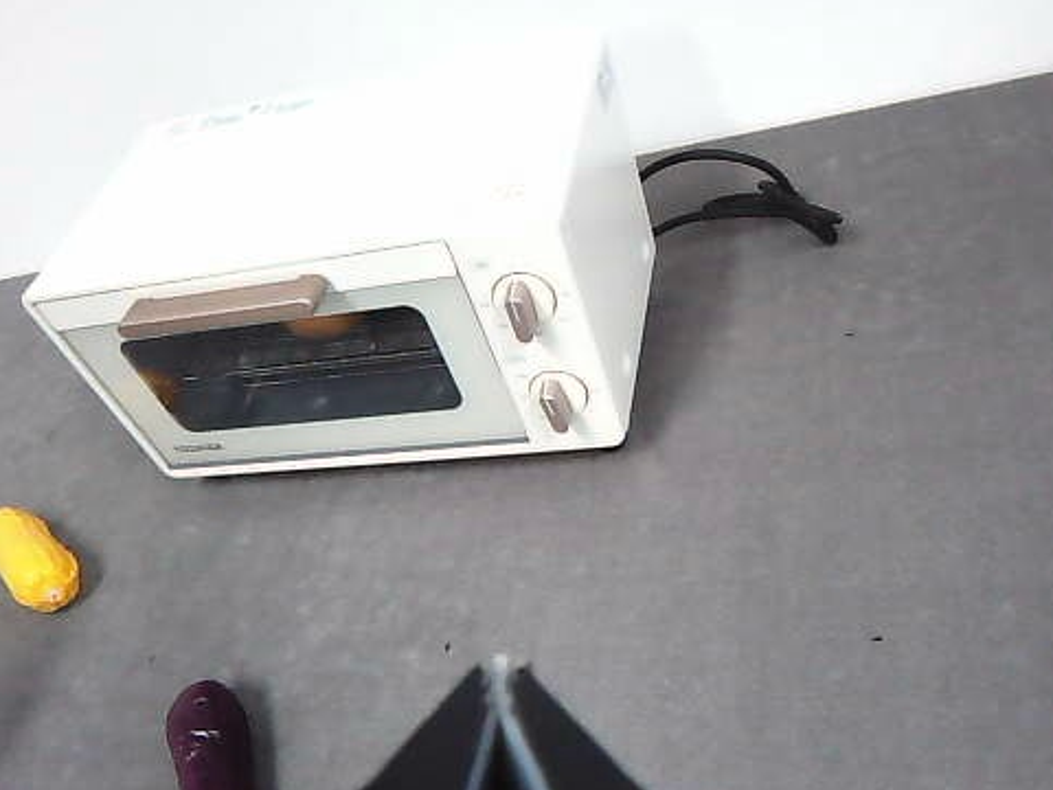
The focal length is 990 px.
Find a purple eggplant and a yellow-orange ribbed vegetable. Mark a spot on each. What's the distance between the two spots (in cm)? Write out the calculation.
Purple eggplant: pixel (209, 729), depth ≈ 57.1 cm
Yellow-orange ribbed vegetable: pixel (38, 567), depth ≈ 71.1 cm
Difference in the image plane ≈ 18.4 cm
Depth difference = 71.1 − 57.1 = 14.0 cm
Total distance = √(difference in the image plane² + depth difference²) = √(18.4² + 14.0²) = 23.1 cm
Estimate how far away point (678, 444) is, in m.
0.657
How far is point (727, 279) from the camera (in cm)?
75.1
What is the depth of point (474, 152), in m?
0.573
